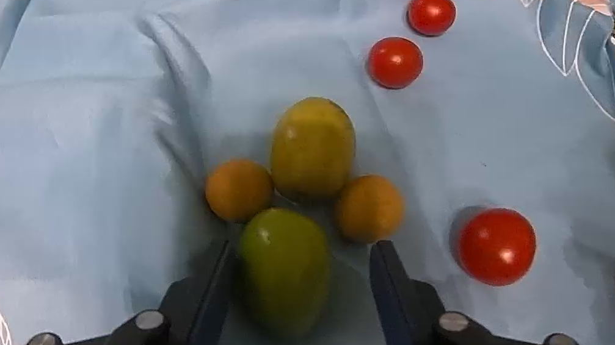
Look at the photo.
**Question:** Does the blue floral cloth at pixel column 112, row 75 appear somewhere other than right of the photo's centre? Answer in JSON.
**Answer:** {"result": "yes"}

**Question:** If objects in the photo were listed from top to bottom, which of the yellow-green mango at pixel column 312, row 148 or the largest at pixel column 496, row 245 would come later? Answer in JSON.
**Answer:** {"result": "the largest"}

**Question:** If the largest at pixel column 496, row 245 is going to bump into the green mango at pixel column 284, row 270 by moving sideways, it has to move which way in the picture, right or left? Answer in JSON.
**Answer:** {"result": "left"}

